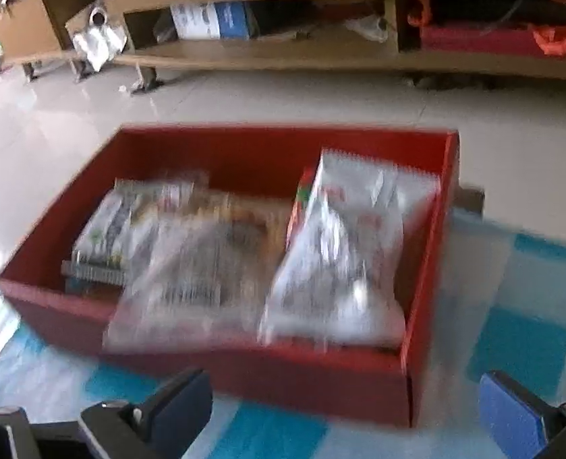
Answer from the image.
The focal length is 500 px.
Query: Give the depth of the box at (313, 385) relative to the camera. (in millimeters)
Result: 232
Query: How far off is the box at (313, 385) from pixel (334, 321) in millimeters?
Result: 34
Query: How far back from the lens is pixel (334, 321) in millimeters?
Result: 229
Query: How far is pixel (60, 236) from me, looking through this camera in millimeters?
Result: 358
